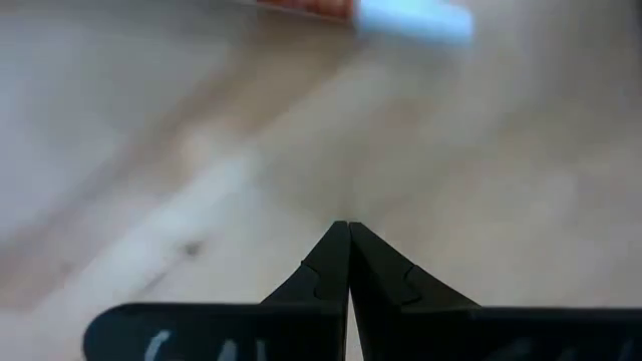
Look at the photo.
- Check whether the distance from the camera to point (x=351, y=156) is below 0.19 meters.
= yes
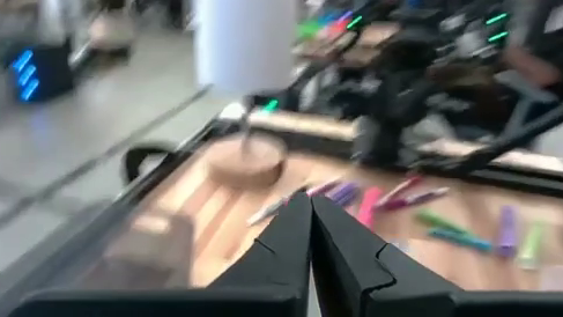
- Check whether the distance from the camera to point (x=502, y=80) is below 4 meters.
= yes
